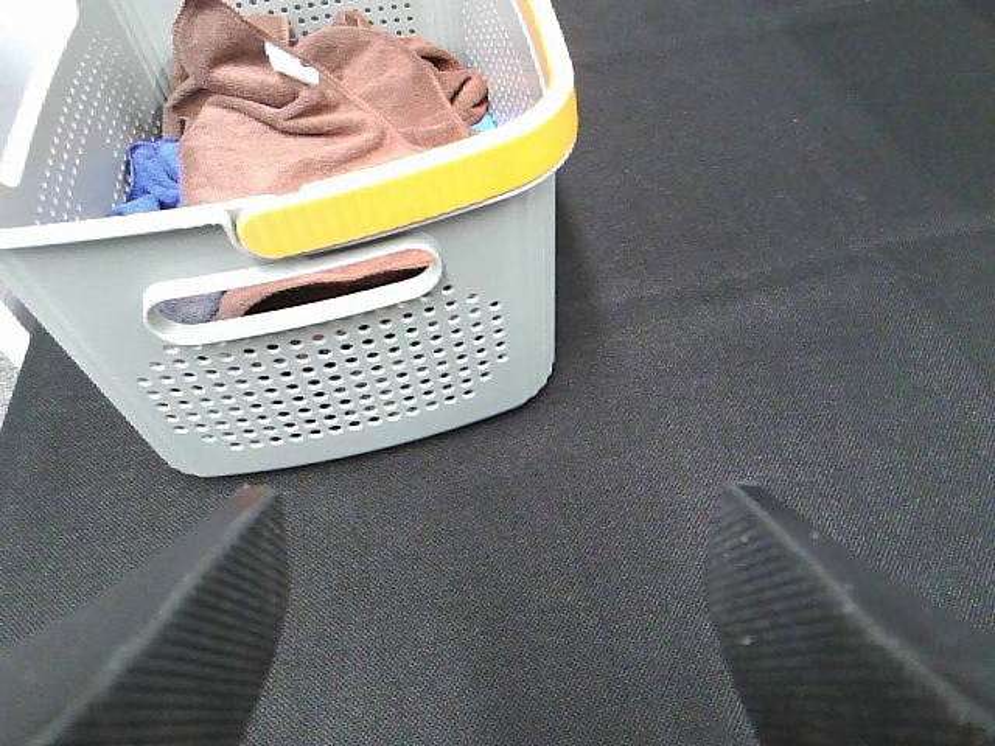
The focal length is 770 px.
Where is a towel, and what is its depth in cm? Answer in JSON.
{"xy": [260, 131], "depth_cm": 48.4}
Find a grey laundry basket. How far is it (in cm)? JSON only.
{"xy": [423, 356], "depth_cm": 36.9}
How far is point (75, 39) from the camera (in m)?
0.47
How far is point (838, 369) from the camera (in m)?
0.43
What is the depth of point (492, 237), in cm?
32.5
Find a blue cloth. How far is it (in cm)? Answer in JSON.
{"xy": [153, 162], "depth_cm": 48.4}
